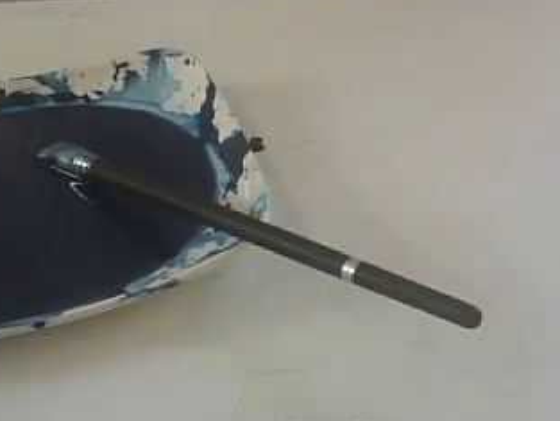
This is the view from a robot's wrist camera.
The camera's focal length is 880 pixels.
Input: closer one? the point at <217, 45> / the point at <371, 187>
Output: The point at <371, 187> is closer.
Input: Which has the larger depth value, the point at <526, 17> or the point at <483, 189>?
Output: That would be the point at <526, 17>.
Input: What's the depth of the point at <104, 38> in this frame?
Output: Approximately 660 millimetres.
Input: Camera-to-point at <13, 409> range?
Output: Around 345 millimetres.
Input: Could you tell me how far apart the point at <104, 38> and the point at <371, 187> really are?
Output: Around 288 millimetres.
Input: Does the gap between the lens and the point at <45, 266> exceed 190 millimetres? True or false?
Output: true
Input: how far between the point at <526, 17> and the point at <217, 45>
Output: Close to 222 millimetres.
